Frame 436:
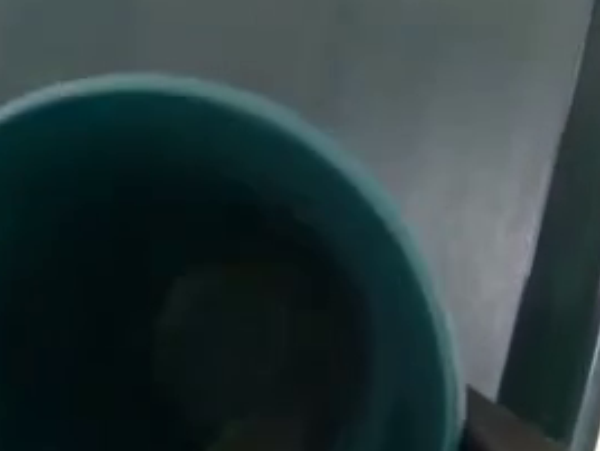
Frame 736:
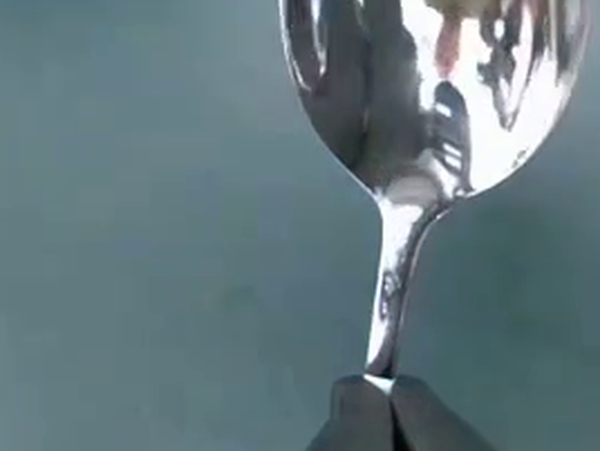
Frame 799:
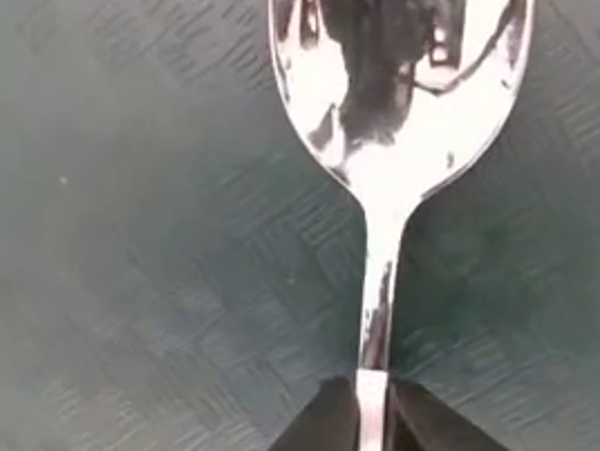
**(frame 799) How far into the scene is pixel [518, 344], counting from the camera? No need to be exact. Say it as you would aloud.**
one hundred seventeen millimetres

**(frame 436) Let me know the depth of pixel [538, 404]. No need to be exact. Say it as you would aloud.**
two hundred eleven millimetres

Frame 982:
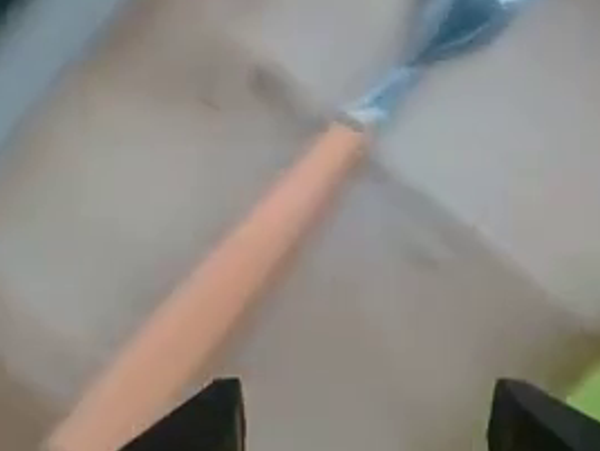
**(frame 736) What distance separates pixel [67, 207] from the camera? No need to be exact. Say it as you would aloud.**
two hundred six millimetres

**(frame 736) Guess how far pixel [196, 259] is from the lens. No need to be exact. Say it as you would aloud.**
one hundred ninety-six millimetres

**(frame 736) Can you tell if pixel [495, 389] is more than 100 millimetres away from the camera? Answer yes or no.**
yes

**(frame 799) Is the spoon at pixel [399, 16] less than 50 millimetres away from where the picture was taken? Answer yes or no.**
no

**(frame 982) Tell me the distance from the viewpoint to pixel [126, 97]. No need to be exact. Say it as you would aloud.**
two hundred six millimetres

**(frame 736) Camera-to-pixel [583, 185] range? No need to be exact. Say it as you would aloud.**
one hundred sixty-eight millimetres

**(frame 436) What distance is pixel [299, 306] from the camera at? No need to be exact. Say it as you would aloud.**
one hundred eighty-seven millimetres

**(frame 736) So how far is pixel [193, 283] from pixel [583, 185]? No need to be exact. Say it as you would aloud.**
one hundred two millimetres

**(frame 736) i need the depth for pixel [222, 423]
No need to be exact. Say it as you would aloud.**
one hundred ninety-six millimetres

